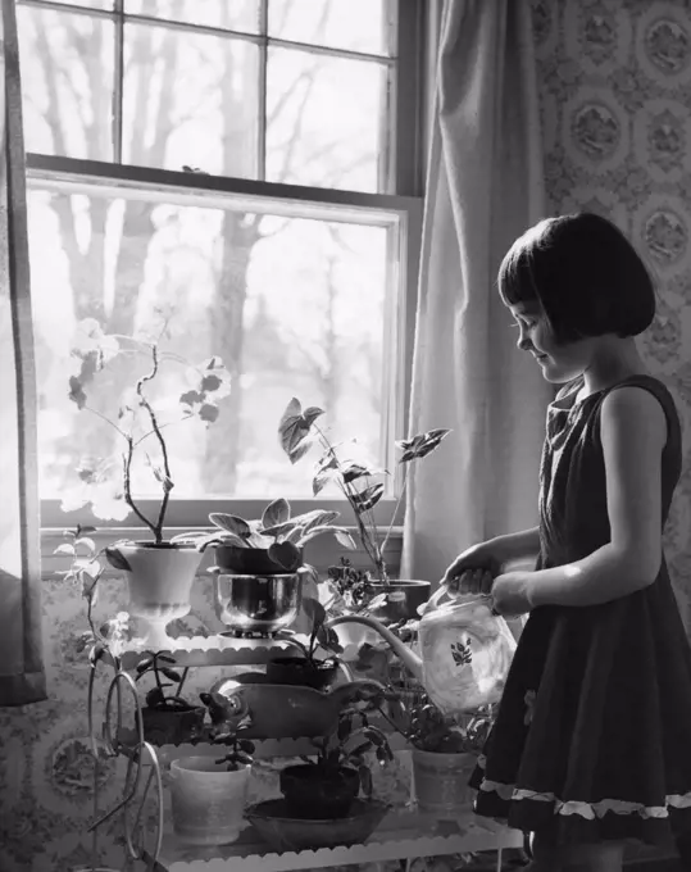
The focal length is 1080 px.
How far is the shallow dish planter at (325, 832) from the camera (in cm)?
171.0
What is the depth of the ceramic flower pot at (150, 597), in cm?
188.5
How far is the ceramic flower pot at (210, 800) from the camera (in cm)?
174.0
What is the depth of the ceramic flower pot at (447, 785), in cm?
186.6
